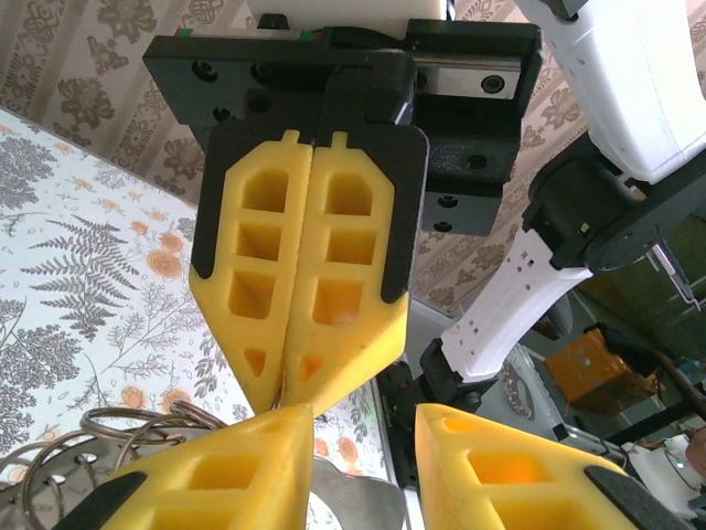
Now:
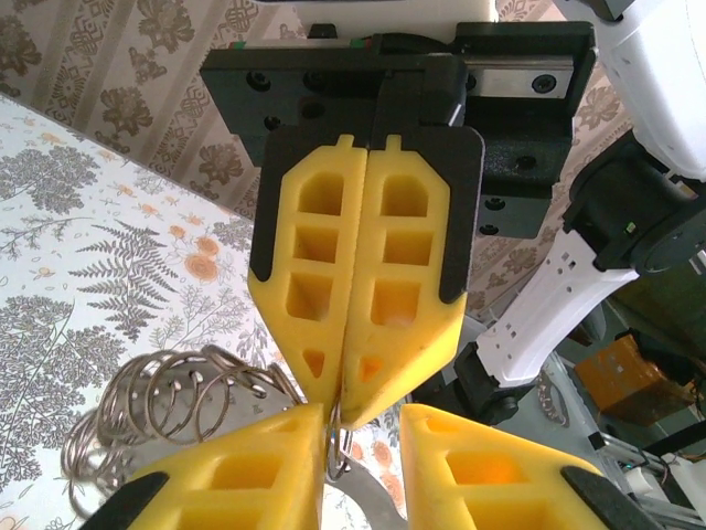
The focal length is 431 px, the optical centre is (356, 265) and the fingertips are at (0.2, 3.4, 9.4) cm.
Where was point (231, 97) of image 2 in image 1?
[176, 87]
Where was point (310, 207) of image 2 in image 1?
[254, 203]
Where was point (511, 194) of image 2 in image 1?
[463, 193]
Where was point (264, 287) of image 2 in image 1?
[205, 285]
